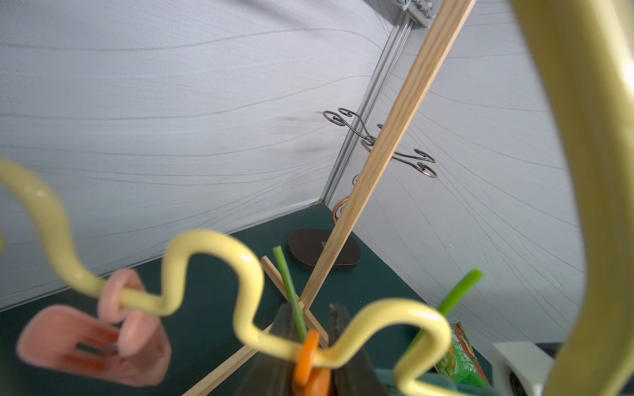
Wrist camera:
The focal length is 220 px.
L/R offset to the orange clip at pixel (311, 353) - Left: 0.1 cm.
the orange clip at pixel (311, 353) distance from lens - 6.5 cm.
